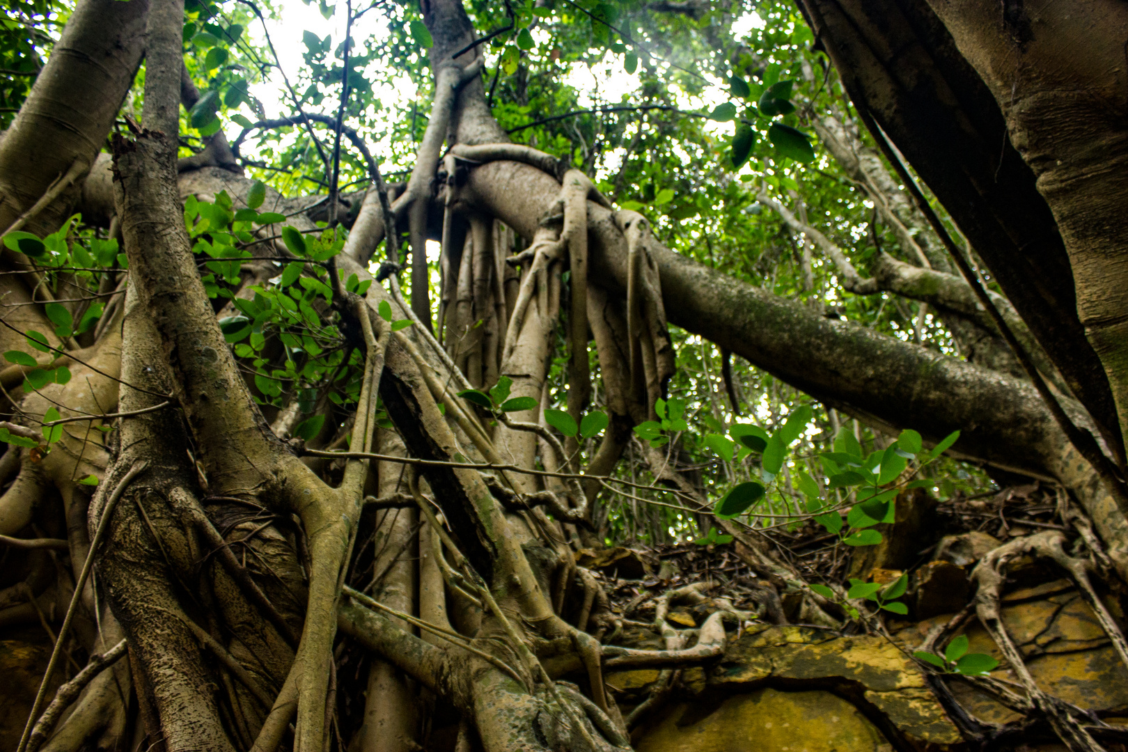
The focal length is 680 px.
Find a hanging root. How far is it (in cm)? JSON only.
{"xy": [578, 294], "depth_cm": 222.6}
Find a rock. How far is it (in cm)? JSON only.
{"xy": [964, 548], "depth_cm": 178.9}
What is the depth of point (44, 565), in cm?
150.3
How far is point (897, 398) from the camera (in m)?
1.938
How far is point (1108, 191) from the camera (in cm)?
83.7
